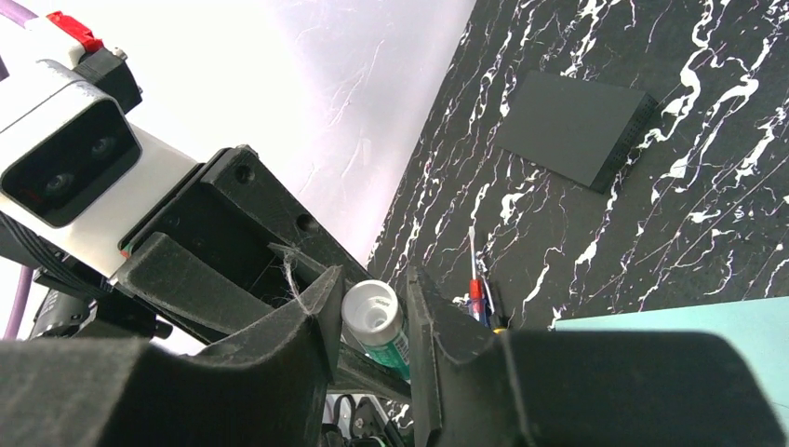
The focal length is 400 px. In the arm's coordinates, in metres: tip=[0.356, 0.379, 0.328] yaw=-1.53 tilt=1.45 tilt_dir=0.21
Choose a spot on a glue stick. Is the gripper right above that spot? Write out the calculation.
Glue stick: pixel (373, 318)
Where the gripper would land: (706, 355)
Error right in the image ≈ 0.002 m
Error up in the image ≈ -0.017 m, after correcting for the viewing angle (in raw pixels, the point is above the landing spot)
Image right, in the arm's axes = (cos(yaw), sin(yaw)) = (cos(-1.53), sin(-1.53)) = (0.041, -0.999)
Image up, in the arm's axes = (-sin(yaw), cos(yaw)) = (0.999, 0.041)
Move = error right × image right + error up × image up = 0.002 × (0.041, -0.999) + (-0.017) × (0.999, 0.041) = (-0.017, -0.003) m
Target = tip + move = (0.356, 0.379) + (-0.017, -0.003) = (0.339, 0.376) m
Distance to move = √((-0.017)² + (-0.003)²) = 0.017 m
Lined up (within 0.02 m)? 0.017 < 0.02, so yes
